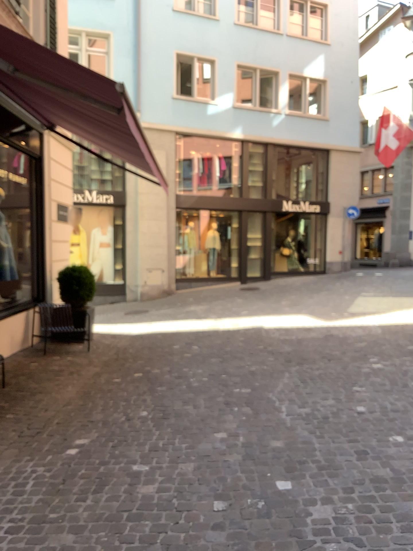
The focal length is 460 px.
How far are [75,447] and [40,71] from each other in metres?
2.90

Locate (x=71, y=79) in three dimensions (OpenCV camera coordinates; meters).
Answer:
(-1.05, -1.49, 3.56)

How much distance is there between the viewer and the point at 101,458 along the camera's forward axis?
3270 mm

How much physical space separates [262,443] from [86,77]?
10.0 ft

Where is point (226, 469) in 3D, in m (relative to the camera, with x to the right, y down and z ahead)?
(0.12, 1.26, 3.00)

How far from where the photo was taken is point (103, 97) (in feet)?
11.7

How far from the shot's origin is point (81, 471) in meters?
3.08

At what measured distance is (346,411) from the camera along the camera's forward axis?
13.0ft

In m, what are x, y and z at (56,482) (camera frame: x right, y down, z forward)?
(-0.96, 1.32, 2.94)

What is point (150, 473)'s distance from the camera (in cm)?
300

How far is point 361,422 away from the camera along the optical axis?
12.2 feet

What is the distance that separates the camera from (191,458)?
3.19 metres

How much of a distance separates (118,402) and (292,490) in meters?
2.29

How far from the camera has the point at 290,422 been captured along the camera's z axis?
378 cm

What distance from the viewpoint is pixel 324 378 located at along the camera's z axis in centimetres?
489

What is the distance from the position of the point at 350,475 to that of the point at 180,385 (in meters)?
2.41
